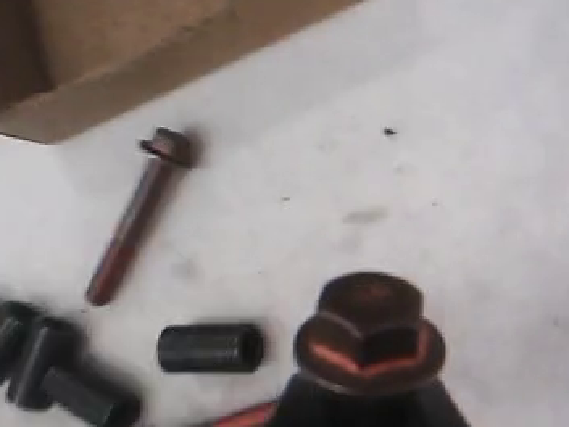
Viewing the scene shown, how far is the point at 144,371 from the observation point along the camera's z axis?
34.3 cm

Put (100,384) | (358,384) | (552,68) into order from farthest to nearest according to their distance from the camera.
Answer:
(100,384) → (552,68) → (358,384)

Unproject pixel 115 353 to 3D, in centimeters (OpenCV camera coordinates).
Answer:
(-7.3, 6.1, 35.3)

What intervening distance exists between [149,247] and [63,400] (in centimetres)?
7.2

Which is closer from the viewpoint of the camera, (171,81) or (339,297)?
(339,297)

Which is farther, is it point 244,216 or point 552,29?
point 244,216

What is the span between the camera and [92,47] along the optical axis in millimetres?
383

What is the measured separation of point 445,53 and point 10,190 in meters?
0.228

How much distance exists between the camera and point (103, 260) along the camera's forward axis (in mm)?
348

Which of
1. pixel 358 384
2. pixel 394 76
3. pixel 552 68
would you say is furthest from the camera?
pixel 394 76

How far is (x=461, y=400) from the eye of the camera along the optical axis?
0.270 metres

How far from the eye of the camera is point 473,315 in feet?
0.894

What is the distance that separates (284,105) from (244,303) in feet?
0.273

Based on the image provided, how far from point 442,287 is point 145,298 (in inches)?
5.34

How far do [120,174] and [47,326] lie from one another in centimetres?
7.3

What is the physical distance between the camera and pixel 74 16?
39.1 cm

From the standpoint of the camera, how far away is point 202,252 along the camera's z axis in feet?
1.110

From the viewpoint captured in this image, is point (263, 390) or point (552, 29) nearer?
point (552, 29)

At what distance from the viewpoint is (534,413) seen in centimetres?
25.6

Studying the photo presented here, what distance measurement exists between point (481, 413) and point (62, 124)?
0.737ft

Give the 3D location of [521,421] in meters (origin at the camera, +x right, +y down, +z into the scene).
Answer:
(0.079, 0.070, 0.258)

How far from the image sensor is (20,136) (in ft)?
1.215

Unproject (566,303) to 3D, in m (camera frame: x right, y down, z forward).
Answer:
(0.094, 0.030, 0.257)
